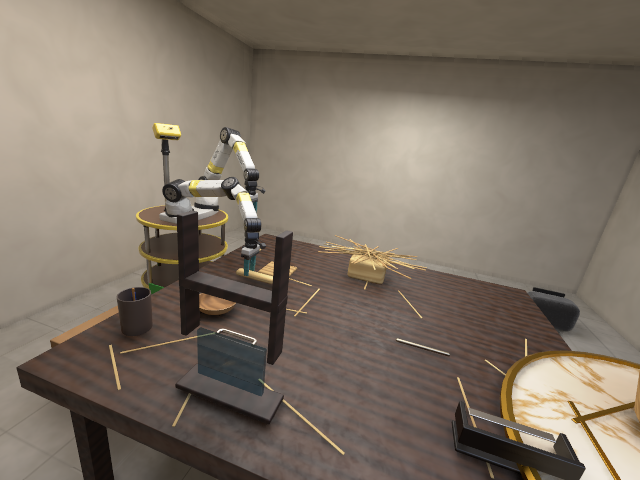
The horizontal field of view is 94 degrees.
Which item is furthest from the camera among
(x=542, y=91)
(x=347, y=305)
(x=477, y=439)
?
(x=542, y=91)

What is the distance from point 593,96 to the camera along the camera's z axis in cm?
325.5

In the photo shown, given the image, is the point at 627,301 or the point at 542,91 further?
the point at 542,91

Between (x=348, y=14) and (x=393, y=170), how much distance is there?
1917 mm

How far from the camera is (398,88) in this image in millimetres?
3800

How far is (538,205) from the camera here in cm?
368.8

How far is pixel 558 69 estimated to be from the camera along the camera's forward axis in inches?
129.18

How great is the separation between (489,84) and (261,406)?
413.0 centimetres

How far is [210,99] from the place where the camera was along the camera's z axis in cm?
359.1

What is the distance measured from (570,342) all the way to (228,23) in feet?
15.681

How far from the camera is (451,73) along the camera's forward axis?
11.768 ft

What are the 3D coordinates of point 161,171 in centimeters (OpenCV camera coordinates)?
(-166.0, -71.7, 311.1)

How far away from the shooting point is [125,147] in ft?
8.773

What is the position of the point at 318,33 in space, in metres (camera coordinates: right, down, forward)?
(-0.017, -2.289, 3.293)

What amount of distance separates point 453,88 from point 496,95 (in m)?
0.492

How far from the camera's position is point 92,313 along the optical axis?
7.668 ft

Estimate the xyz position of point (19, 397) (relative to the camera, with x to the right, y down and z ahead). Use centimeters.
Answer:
(-161.8, 84.8, 160.0)

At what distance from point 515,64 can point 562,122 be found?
2.799 ft

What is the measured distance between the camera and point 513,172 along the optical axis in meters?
3.672

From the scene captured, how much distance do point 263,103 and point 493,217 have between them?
3578mm

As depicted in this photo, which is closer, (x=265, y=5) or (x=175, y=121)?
(x=265, y=5)

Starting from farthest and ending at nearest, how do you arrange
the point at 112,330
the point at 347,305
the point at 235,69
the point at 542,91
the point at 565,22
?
the point at 235,69, the point at 542,91, the point at 565,22, the point at 347,305, the point at 112,330

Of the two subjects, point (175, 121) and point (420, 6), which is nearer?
point (420, 6)
